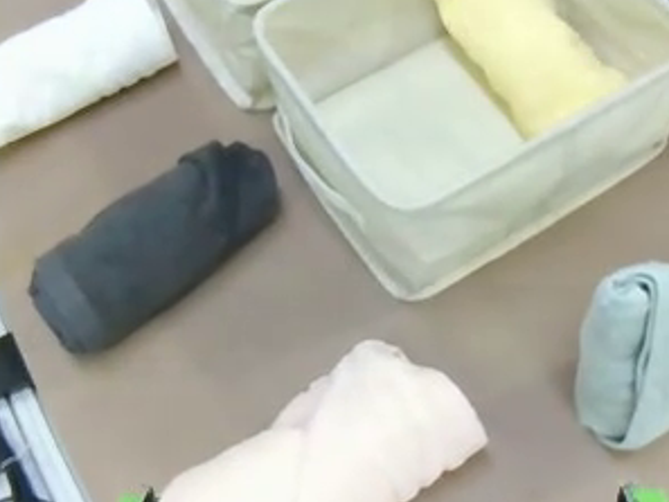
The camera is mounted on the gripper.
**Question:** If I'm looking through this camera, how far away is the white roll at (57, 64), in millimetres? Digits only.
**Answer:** 681

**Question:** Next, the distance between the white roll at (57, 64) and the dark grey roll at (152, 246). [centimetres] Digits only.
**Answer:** 21.5

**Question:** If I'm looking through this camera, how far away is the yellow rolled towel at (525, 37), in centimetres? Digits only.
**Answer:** 63.0

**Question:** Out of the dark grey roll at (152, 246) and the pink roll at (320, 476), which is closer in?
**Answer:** pink roll

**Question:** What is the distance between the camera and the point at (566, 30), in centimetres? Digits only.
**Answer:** 63.7

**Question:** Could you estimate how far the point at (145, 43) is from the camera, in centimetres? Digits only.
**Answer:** 69.8

